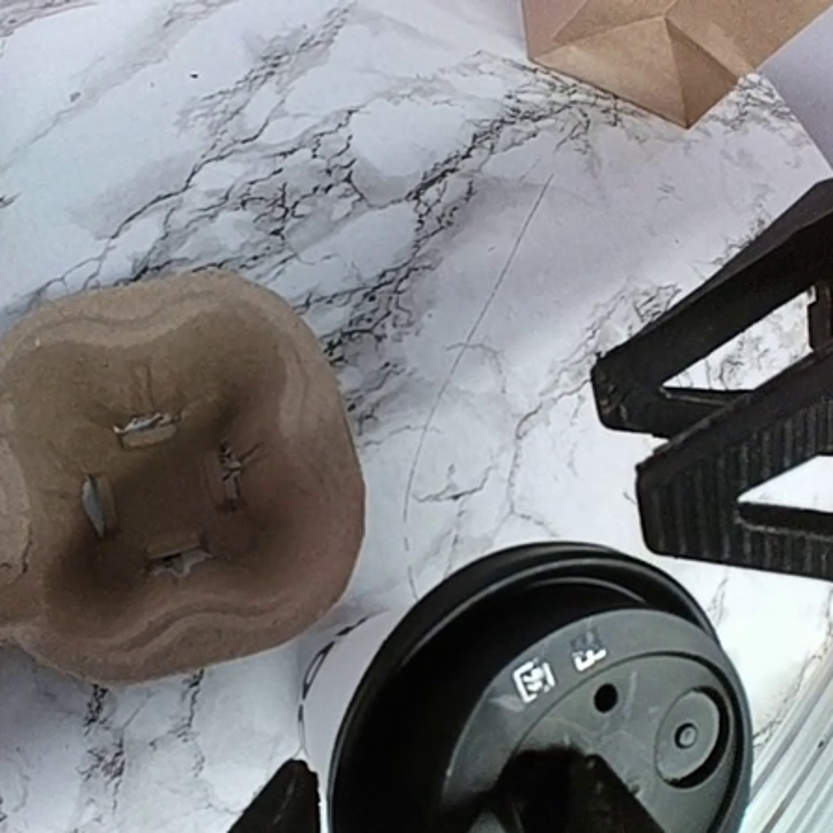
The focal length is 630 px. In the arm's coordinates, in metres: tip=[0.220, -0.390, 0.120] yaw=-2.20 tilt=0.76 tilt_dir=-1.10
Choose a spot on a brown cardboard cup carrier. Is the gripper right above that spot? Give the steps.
Brown cardboard cup carrier: pixel (129, 502)
Spot straight below the gripper: (442, 786)
Gap right in the image ≈ -0.059 m
Gap up in the image ≈ 0.061 m
Image right, in the arm's axes = (cos(yaw), sin(yaw)) = (cos(-2.20), sin(-2.20)) = (-0.589, -0.808)
Image up, in the arm's axes = (-sin(yaw), cos(yaw)) = (0.808, -0.589)
Move = gap right * image right + gap up * image up = -0.059 * (-0.589, -0.808) + 0.061 * (0.808, -0.589) = (0.084, 0.012) m
Goal = tip + move = (0.220, -0.390) + (0.084, 0.012) = (0.304, -0.378) m
Length of the move = sqrt(0.084^2 + 0.012^2) = 0.085 m
Lined up (within 0.02 m)? 0.085 >= 0.02, so no
